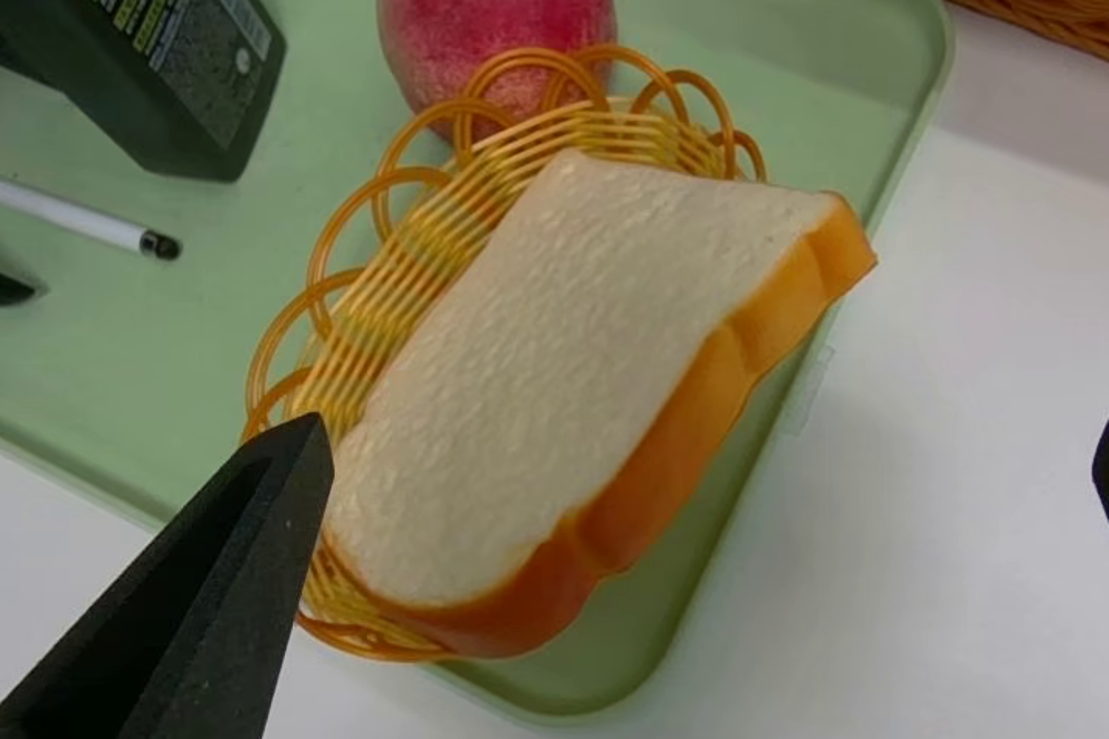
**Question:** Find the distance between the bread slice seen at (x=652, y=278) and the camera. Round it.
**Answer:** It's 9 in away.

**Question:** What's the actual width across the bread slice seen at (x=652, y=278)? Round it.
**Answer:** roughly 5 in

